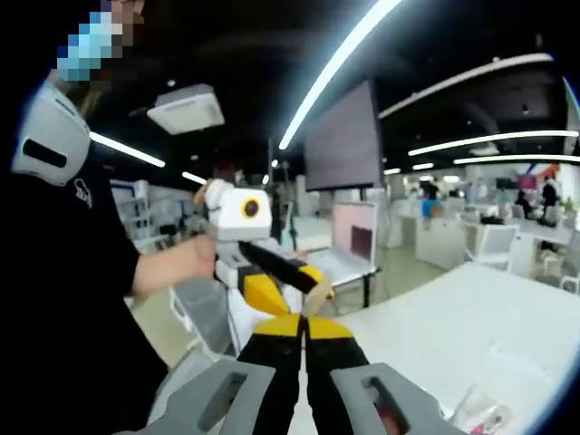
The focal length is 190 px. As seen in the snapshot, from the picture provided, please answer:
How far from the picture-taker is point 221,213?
21.5cm

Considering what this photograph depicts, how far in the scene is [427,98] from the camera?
2.137 metres

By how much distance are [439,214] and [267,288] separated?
323.2 cm

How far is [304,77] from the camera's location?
207.6 cm

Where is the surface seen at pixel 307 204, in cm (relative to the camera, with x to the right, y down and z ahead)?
(16.0, -63.0, 532.7)

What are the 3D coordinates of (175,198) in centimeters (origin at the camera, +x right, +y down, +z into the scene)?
(-392.2, -90.2, 499.3)

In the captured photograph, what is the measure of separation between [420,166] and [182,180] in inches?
285.56

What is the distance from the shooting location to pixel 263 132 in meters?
3.774

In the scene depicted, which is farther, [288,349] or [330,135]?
[330,135]

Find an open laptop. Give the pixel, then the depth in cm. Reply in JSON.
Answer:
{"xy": [349, 240], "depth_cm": 81.6}

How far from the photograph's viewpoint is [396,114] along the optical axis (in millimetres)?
2927

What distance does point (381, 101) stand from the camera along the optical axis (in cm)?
264.4

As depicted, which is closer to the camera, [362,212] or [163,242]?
[362,212]

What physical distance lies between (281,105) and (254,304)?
3.418 metres

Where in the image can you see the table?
(453, 335)

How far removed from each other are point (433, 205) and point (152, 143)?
5.623 meters

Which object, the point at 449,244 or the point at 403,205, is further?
the point at 403,205

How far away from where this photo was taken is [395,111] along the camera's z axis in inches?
111.65

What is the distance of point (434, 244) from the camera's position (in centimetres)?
239.3
